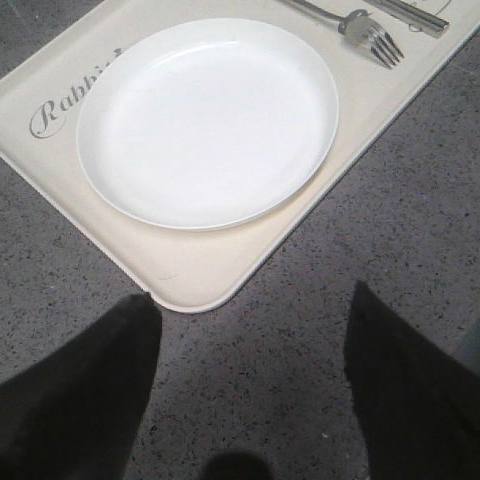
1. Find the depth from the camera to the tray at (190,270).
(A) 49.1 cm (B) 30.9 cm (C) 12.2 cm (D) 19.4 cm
B
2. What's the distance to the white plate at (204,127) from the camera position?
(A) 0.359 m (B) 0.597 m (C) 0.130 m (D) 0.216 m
A
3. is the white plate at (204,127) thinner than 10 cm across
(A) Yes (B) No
B
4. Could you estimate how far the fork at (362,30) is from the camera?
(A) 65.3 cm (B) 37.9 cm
B
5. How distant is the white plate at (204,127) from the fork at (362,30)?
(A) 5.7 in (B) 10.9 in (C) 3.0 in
A
